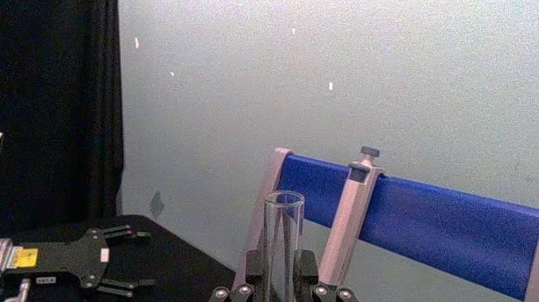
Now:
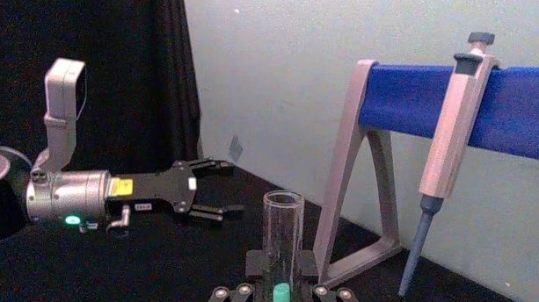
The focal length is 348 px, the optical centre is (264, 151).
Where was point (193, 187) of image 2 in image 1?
[104, 259]
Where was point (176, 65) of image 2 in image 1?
[103, 114]
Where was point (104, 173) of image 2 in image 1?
[5, 242]
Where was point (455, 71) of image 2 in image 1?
[349, 177]
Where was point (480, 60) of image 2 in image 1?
[368, 170]
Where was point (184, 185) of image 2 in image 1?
[95, 256]
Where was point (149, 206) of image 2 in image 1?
[52, 280]
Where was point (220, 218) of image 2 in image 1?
[130, 294]
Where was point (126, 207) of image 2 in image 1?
[25, 281]
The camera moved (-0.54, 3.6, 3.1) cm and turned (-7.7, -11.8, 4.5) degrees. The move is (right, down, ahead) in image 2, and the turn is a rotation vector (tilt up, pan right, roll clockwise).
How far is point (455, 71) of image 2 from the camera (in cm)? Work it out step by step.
In image 1: (349, 177)
Lens distortion: small
Corrected for the turn = (349, 177) rotated by (7.7, 11.8, -4.5) degrees = (430, 120)
Shift in y = 120 − 71 = 49 px
Pixels from centre = 120 − 151 = -31 px
Depth = (focal length × move down − pixels from centre × move ahead) ÷ shift = (348 × 3.6 − (-31) × 3.1) ÷ 49 = (1252.8 − (-96.1)) ÷ 49 = 1348.9 ÷ 49 = 27.5 cm
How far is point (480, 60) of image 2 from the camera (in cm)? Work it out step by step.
In image 1: (368, 170)
Lens distortion: small
Corrected for the turn = (368, 170) rotated by (7.7, 11.8, -4.5) degrees = (452, 111)
Shift in y = 111 − 60 = 51 px
Pixels from centre = 111 − 151 = -40 px
Depth = (focal length × move down − pixels from centre × move ahead) ÷ shift = (348 × 3.6 − (-40) × 3.1) ÷ 51 = (1252.8 − (-124)) ÷ 51 = 1376.8 ÷ 51 = 27.0 cm
